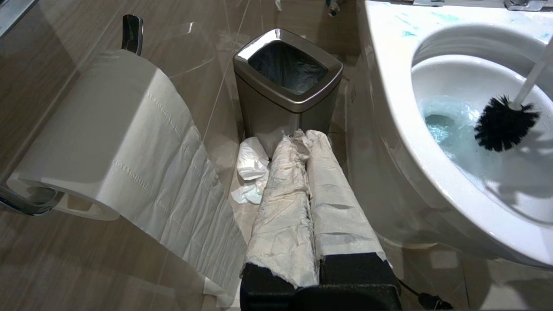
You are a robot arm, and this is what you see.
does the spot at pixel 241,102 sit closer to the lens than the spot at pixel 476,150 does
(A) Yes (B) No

B

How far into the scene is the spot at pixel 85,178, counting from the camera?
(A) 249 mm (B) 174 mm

B

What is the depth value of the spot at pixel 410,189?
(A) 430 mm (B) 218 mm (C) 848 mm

A

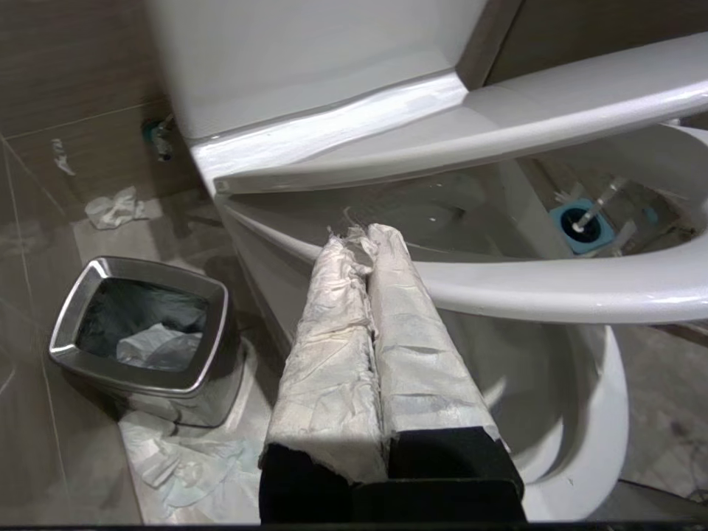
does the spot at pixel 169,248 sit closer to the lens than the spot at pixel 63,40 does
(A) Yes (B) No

B

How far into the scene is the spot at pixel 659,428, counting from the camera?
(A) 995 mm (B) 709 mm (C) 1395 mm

A

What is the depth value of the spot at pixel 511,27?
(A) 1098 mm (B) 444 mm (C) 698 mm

A

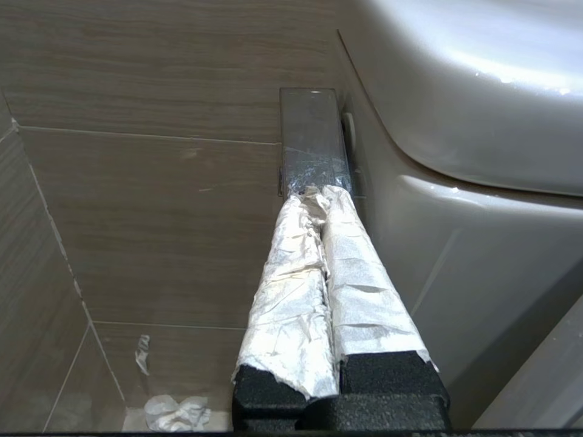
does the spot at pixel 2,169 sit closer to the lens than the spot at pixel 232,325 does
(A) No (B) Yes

B

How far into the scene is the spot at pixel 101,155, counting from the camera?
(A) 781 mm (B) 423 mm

B

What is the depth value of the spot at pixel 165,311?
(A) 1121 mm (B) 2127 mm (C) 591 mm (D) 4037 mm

C

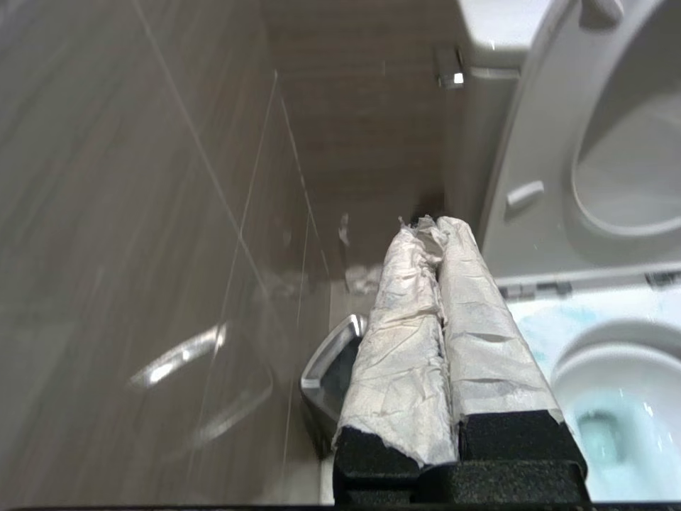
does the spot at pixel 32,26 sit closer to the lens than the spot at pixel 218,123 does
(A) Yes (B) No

A

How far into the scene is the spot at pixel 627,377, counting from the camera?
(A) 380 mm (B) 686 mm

B

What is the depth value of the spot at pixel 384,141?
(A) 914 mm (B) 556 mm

A

